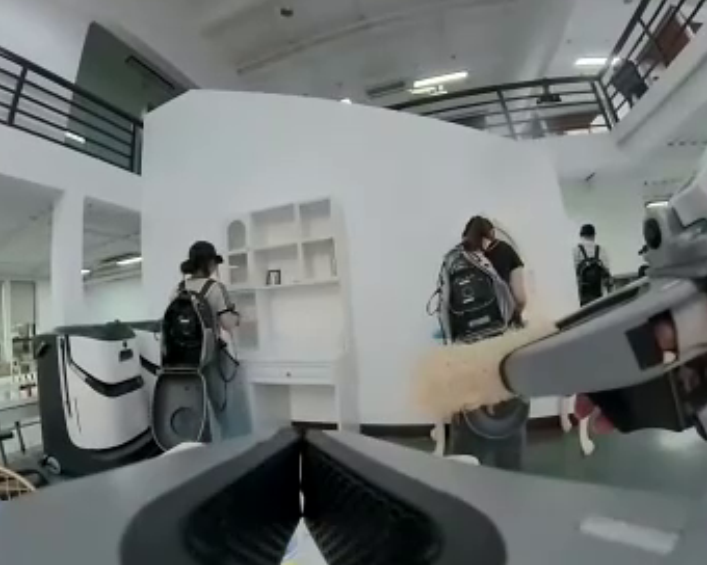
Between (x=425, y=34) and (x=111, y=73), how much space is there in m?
5.85

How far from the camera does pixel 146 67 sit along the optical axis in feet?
13.64

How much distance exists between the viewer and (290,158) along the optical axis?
8.444 ft

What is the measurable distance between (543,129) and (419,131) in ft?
9.00

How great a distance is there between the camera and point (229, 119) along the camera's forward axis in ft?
8.98

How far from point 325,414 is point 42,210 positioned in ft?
13.05

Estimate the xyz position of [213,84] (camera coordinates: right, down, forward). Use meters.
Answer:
(-2.370, -3.573, 4.627)

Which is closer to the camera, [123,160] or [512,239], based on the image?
[512,239]

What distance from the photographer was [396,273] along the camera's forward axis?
235.7 cm

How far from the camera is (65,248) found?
2.04m

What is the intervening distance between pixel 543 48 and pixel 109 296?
1009.3 centimetres

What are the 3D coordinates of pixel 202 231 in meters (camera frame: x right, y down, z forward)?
(-1.412, -0.489, 2.710)

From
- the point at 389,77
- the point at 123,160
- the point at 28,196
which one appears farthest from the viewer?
the point at 389,77

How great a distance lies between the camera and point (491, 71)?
21.733ft

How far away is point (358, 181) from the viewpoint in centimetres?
244.9

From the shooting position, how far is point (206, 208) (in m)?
2.72

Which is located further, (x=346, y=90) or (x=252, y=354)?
(x=346, y=90)

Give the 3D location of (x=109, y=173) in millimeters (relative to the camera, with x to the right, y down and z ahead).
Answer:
(-2493, -1160, 2541)

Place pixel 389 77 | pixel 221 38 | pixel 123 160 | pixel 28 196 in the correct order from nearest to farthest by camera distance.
pixel 28 196
pixel 123 160
pixel 221 38
pixel 389 77

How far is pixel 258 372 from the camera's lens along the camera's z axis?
196.1 centimetres

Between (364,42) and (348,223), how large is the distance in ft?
17.07

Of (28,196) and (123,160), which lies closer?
(28,196)

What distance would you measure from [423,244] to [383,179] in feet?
1.94
